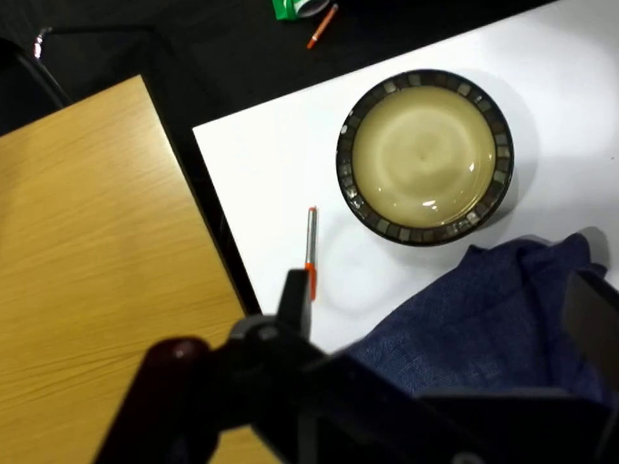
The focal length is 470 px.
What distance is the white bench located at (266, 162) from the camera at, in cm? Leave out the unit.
62.6

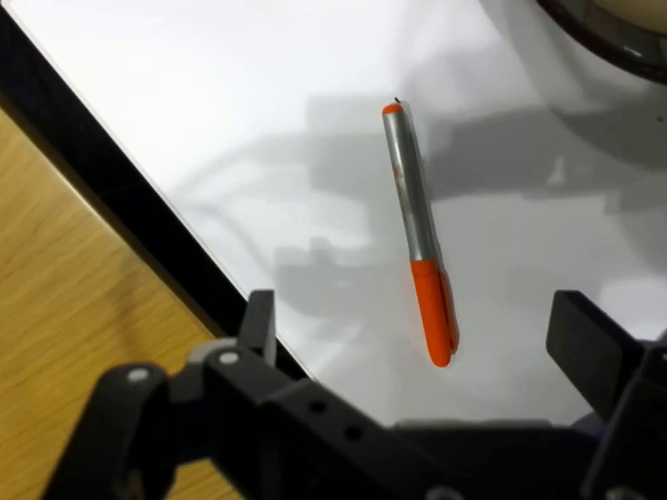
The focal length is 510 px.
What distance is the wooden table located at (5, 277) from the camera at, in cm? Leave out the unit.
26.8

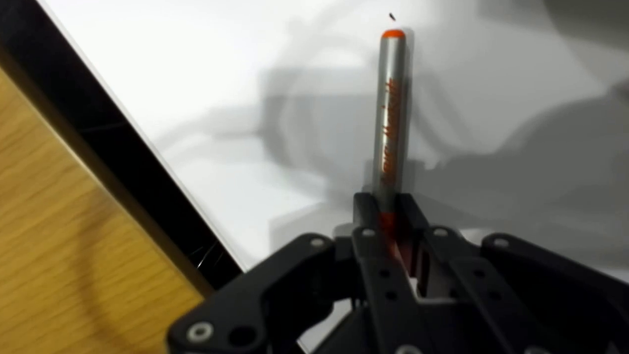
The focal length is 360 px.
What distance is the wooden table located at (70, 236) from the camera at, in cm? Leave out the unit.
18.0

